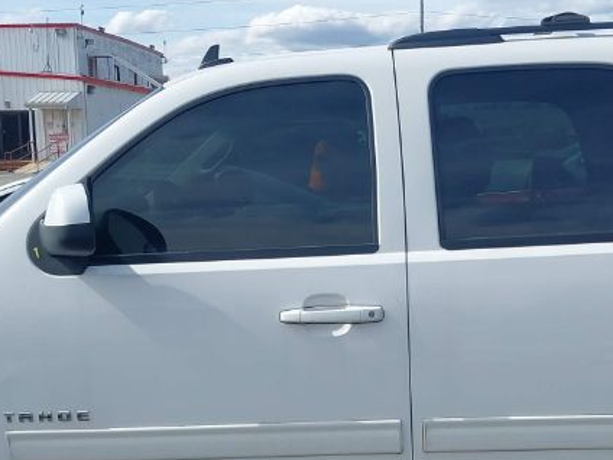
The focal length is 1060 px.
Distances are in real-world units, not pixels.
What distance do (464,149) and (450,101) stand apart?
6.5 inches

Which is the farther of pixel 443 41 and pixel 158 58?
pixel 158 58

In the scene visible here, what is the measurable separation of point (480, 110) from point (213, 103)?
0.86 metres

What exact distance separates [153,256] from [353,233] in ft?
2.04

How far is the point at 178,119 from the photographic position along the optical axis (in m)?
3.45

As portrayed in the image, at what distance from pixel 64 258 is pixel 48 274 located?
0.26 ft

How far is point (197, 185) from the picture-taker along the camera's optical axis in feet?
11.2

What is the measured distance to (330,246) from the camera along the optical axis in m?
3.27

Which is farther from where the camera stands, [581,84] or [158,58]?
[158,58]

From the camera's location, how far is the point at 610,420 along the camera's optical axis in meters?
3.11

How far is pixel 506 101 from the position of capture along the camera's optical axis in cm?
340

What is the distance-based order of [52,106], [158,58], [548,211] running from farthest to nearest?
1. [158,58]
2. [52,106]
3. [548,211]

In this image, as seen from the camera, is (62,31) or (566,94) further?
(62,31)

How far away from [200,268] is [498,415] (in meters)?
1.01

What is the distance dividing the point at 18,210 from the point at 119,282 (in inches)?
17.2

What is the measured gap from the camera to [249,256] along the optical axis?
3.28 m

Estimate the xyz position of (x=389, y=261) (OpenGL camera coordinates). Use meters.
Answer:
(0.25, -0.09, -3.21)

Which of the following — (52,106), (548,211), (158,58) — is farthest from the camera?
(158,58)

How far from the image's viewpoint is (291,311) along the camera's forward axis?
3186mm

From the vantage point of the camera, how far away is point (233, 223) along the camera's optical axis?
11.0 ft

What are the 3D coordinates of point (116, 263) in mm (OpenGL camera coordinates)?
(-583, -107, -3311)

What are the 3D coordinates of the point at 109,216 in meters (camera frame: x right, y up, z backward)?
(-0.62, 0.04, -3.38)

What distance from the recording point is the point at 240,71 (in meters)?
3.51
